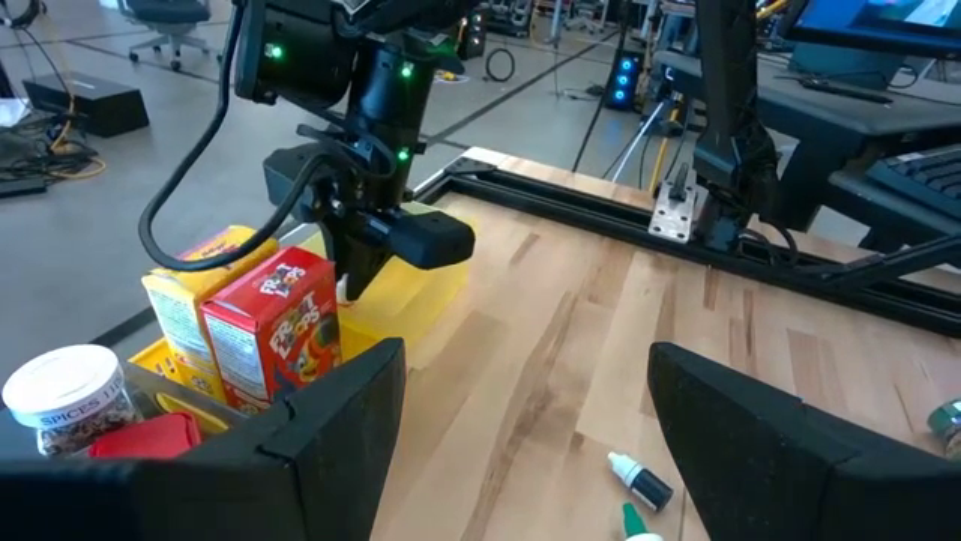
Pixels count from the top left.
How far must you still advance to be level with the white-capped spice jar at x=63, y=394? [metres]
roughly 0.10 metres

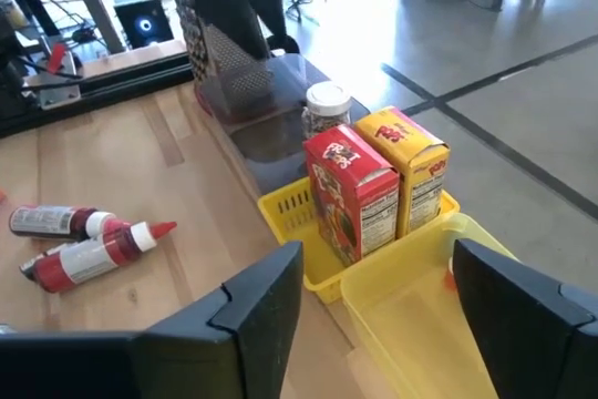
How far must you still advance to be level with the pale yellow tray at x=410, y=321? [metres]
roughly 0.15 metres

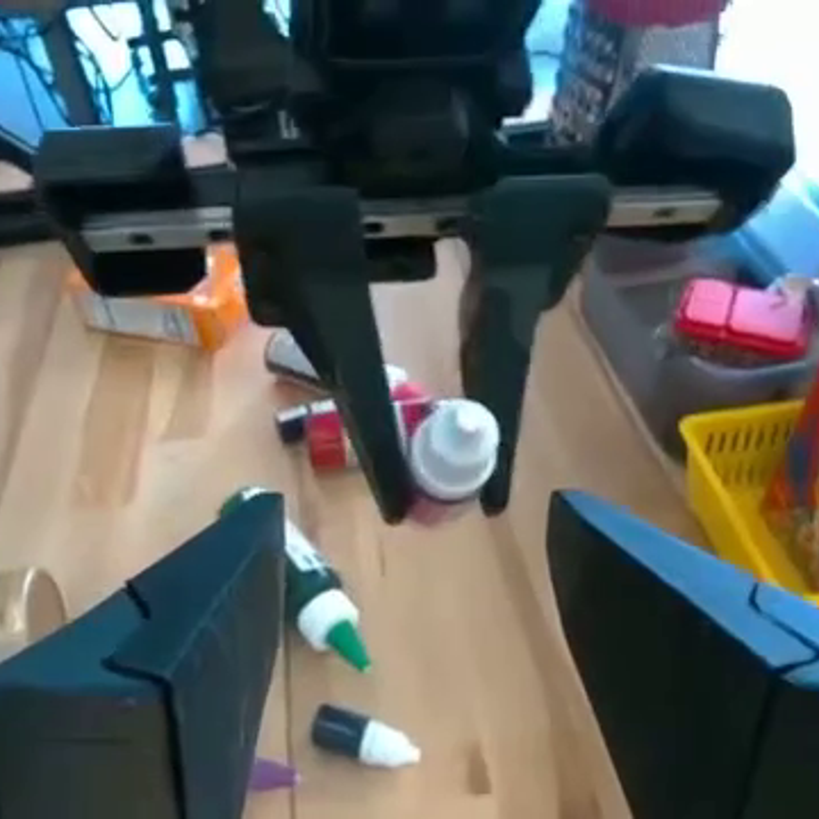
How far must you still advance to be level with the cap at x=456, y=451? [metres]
roughly 0.04 metres

